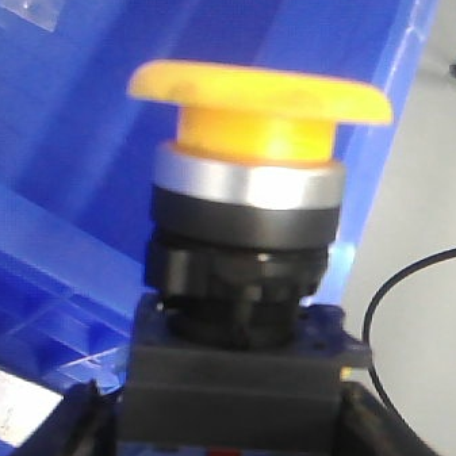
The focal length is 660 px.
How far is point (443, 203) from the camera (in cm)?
152.0
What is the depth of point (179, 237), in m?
0.100
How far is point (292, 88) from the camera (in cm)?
9.0
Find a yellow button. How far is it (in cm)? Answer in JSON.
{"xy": [245, 114], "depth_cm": 9.2}
